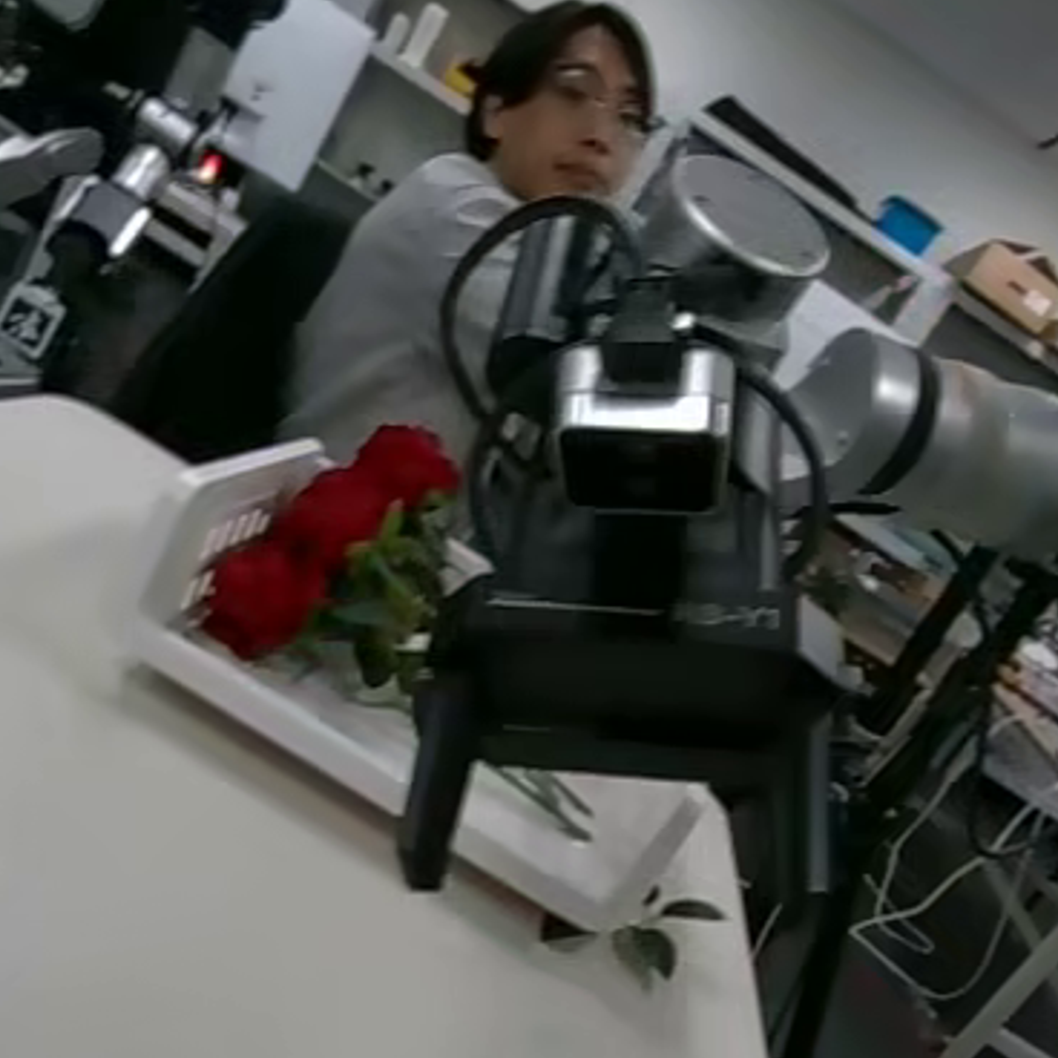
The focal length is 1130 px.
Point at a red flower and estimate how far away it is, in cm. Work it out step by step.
Position in the image: (403, 464)
Edges: (376, 431), (435, 494)
Span in pixels = √((435 - 376)² + (494 - 431)²) = 86 px
Real span ≈ 6.3 cm
Depth = focal length × real span / span in pixels = 1130 × 6.3 / 86 = 82.8 cm
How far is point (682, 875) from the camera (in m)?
0.882
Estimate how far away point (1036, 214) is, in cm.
529.1
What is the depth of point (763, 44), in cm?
506.8
